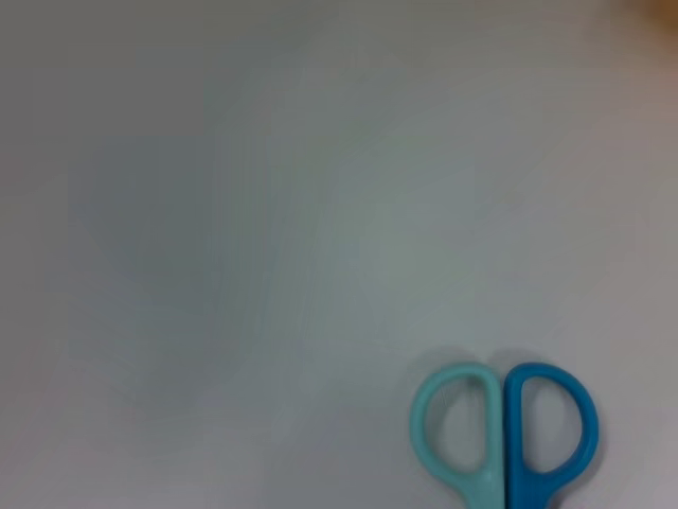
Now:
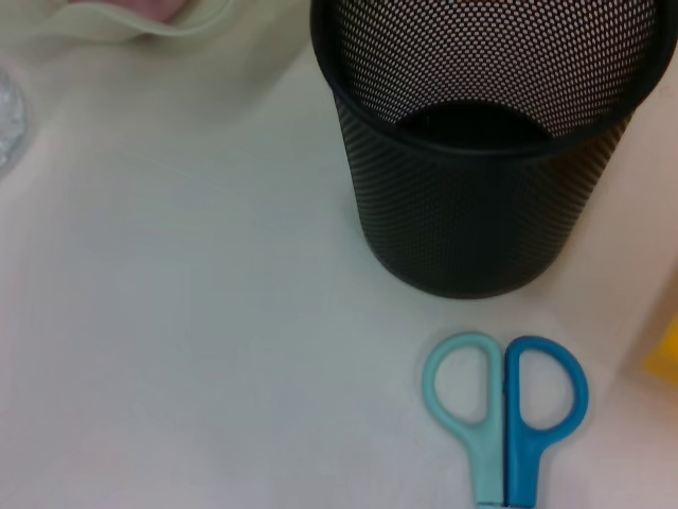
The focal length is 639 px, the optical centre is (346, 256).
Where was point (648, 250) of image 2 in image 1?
out of view
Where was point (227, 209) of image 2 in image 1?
out of view
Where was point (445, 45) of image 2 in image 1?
out of view
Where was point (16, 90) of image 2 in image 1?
out of view
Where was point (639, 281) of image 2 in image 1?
out of view
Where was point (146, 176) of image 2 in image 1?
out of view
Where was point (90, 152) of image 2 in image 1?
out of view
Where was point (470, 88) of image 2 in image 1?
out of view
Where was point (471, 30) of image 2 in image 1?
out of view
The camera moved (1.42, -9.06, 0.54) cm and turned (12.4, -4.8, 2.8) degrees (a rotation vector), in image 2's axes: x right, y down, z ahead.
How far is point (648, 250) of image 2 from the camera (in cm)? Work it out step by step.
In image 1: out of view, so can't triangulate
Depth by eye ≈ 22.8 cm
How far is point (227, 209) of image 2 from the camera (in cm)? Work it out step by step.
In image 1: out of view, so can't triangulate
Depth by eye ≈ 25.1 cm
